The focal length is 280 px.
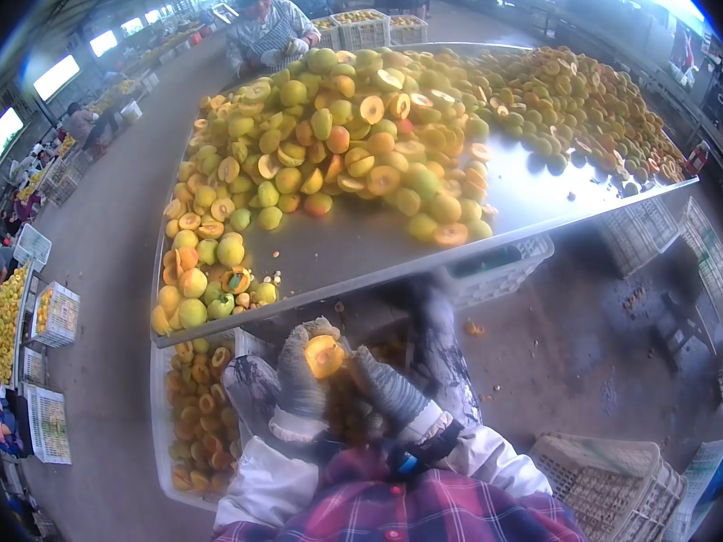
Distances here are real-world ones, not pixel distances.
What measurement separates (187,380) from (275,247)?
18.73 inches

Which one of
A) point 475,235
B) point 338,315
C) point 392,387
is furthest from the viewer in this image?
point 338,315

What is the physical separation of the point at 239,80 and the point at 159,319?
120.0 centimetres

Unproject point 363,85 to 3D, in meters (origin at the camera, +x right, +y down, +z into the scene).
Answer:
(0.002, -0.447, 0.564)

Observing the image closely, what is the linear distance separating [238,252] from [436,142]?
0.509 metres

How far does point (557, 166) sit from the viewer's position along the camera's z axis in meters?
0.616

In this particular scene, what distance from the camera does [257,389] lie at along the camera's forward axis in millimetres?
422

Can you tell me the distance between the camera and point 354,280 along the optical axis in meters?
0.477

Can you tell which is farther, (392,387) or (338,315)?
(338,315)

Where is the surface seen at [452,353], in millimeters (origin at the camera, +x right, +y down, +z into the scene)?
(160, 144, 458)

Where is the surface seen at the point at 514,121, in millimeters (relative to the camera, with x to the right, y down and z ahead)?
(457, -458, 661)

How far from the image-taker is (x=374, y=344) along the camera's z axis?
0.669 meters

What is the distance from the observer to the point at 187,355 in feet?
2.281

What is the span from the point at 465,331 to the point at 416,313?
42.0 cm

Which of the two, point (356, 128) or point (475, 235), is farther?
point (356, 128)

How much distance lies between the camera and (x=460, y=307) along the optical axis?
0.830m

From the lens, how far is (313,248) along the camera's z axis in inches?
23.16

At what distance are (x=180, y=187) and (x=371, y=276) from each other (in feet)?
2.047

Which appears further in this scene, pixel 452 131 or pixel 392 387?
pixel 452 131

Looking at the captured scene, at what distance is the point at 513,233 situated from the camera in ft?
1.623

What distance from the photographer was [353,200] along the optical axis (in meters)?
0.638

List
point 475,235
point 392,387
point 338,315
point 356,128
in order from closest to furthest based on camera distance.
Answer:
point 392,387, point 475,235, point 356,128, point 338,315

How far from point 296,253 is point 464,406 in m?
0.453
